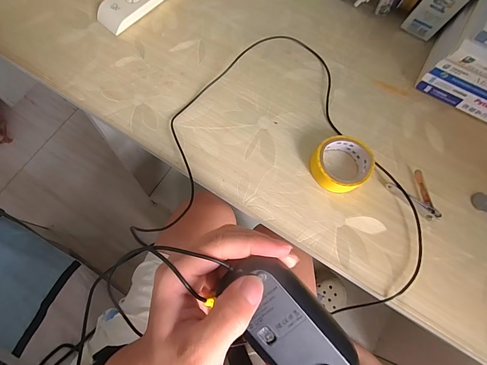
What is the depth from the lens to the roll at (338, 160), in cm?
32.8
